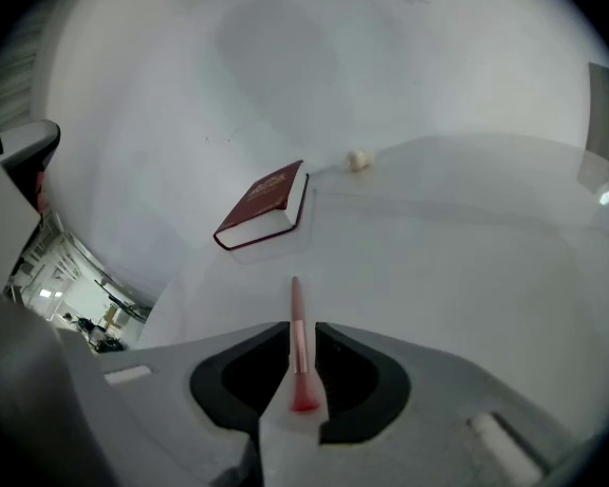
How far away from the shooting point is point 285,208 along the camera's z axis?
219 mm

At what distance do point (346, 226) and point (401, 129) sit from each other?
0.976 feet

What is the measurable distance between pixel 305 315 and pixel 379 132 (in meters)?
0.387

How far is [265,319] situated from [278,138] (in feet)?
1.207

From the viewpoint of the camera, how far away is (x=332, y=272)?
0.522 feet

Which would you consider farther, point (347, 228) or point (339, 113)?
point (339, 113)

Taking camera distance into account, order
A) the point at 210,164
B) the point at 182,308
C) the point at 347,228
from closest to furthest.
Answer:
the point at 347,228, the point at 182,308, the point at 210,164

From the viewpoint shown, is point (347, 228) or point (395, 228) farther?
point (347, 228)

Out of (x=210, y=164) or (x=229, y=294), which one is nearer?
(x=229, y=294)

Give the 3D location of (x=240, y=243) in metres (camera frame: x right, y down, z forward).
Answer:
(-0.112, 0.000, 0.268)

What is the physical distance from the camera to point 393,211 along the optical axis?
6.98 inches

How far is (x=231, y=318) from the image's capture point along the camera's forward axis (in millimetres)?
172

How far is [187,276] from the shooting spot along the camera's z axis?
0.995 ft

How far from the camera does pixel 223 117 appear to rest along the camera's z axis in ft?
0.961

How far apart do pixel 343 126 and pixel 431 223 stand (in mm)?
286

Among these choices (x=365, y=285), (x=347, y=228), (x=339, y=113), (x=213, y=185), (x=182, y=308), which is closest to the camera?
(x=365, y=285)

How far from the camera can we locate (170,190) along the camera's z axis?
0.438 meters

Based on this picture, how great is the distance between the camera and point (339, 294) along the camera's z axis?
13.9cm

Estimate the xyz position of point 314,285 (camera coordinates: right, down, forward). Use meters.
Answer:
(0.010, 0.043, 0.157)

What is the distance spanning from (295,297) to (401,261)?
106mm

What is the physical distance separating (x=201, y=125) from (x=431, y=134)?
21.95 inches

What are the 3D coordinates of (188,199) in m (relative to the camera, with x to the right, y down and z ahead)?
(-0.393, -0.152, 0.460)

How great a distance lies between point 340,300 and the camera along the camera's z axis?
0.440 ft
